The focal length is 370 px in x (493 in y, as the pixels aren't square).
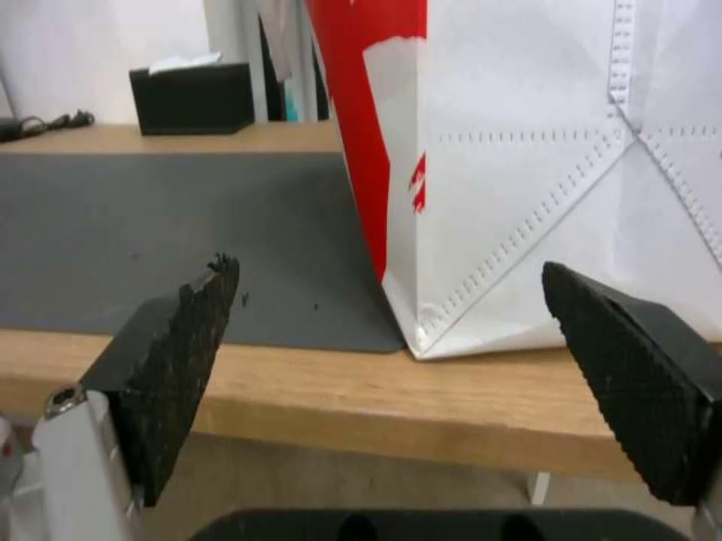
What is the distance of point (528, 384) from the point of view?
0.778ft

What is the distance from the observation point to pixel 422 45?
20.5 cm

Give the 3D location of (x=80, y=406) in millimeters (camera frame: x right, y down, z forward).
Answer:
(-56, 20, 71)

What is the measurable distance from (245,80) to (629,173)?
736 millimetres

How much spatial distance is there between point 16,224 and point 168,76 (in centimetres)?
37.0

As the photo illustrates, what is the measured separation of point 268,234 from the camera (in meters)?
0.379

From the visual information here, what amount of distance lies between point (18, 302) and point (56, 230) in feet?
0.419

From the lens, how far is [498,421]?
0.219 m

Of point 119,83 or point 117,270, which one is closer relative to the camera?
point 117,270

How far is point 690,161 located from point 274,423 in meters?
0.276

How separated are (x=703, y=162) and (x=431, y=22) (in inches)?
6.63

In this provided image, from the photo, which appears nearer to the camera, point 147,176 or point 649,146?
point 649,146

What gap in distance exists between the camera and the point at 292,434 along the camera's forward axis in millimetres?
236

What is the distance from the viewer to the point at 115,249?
0.365m

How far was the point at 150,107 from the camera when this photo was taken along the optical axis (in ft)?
2.367

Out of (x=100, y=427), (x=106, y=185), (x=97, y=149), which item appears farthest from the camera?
(x=97, y=149)

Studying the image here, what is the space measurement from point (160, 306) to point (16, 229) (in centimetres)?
45.7

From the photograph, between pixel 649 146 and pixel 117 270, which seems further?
pixel 117 270

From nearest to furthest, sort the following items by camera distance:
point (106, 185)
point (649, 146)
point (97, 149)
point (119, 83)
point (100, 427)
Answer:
point (100, 427) < point (649, 146) < point (106, 185) < point (97, 149) < point (119, 83)

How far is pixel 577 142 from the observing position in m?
0.213

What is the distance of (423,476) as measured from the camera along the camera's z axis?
3.576ft

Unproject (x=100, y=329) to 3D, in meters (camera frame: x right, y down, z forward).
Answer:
(-0.198, 0.033, 0.272)

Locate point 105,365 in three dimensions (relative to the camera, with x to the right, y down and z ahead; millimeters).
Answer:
(-57, 16, 80)
